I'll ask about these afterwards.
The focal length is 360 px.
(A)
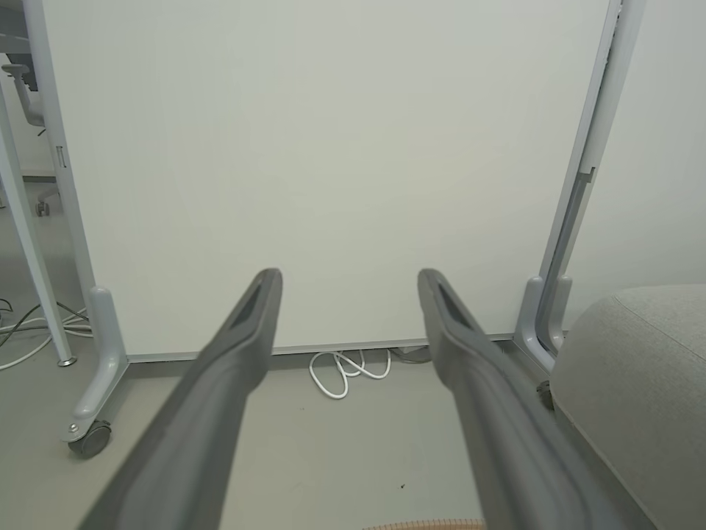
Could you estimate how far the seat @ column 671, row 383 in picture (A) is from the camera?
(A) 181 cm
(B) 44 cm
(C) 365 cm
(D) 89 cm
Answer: B
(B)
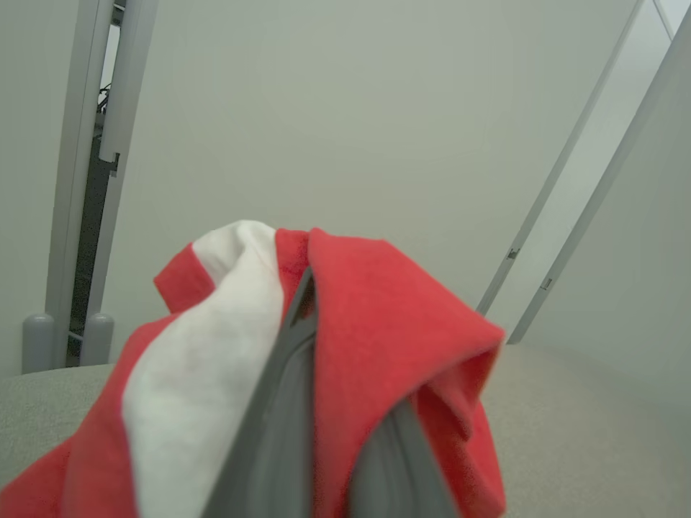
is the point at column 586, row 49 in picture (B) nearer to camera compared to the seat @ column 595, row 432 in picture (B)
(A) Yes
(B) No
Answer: B
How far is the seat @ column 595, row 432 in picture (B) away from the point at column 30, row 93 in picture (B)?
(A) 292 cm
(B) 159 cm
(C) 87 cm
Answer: C
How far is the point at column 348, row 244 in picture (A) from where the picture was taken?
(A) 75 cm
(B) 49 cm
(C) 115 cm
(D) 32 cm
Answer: A
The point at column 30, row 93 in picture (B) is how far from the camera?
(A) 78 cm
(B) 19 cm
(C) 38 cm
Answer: C
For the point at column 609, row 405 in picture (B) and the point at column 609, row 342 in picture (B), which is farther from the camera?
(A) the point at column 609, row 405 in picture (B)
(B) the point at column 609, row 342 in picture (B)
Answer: B
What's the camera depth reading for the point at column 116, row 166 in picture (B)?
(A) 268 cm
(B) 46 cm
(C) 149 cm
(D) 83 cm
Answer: B
